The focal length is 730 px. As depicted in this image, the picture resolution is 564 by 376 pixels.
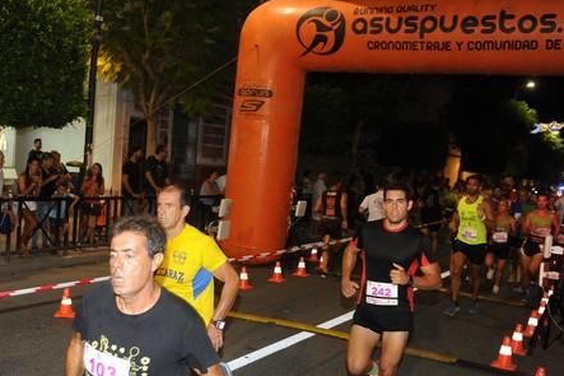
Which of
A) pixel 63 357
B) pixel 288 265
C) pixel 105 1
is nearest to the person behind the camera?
pixel 63 357

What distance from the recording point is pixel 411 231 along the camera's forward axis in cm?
600

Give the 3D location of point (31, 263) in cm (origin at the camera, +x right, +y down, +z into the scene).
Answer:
(-427, 127, 1199)

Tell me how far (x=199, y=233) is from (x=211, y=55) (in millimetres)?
17237

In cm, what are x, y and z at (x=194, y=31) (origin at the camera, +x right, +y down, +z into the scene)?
(-252, -444, 2100)

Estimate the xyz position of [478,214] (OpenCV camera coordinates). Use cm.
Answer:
(300, 43, 1164)

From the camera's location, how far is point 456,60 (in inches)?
480

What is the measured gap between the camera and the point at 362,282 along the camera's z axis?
6.09 m

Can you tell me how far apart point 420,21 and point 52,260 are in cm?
737

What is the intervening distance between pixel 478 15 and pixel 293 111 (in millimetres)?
3537

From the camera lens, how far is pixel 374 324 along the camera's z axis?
19.5ft

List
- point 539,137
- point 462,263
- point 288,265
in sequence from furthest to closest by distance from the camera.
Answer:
point 539,137 > point 288,265 > point 462,263

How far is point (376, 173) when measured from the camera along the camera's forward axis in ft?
138

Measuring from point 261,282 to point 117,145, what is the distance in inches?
496

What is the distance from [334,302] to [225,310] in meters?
6.41

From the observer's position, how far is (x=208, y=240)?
5.22m

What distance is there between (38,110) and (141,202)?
339 centimetres

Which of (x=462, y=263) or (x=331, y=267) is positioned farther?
(x=331, y=267)

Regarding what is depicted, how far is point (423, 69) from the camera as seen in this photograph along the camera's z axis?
12.5 metres

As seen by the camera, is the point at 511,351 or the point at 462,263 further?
the point at 462,263

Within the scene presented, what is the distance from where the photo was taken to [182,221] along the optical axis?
5.34 m

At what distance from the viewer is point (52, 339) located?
7.53m

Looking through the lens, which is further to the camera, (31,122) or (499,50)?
(31,122)
